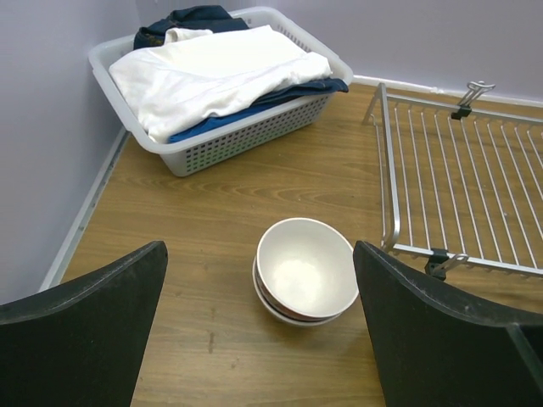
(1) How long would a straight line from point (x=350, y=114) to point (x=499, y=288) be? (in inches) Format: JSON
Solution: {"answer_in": 14.8}
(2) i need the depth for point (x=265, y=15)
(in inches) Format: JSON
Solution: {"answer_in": 24.2}
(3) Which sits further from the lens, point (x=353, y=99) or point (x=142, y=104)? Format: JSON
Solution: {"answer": "point (x=353, y=99)"}
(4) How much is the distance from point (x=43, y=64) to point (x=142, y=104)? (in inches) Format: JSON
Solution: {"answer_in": 4.8}
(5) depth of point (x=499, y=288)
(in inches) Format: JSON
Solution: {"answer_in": 17.7}
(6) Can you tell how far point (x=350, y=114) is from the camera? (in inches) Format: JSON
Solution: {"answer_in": 24.8}
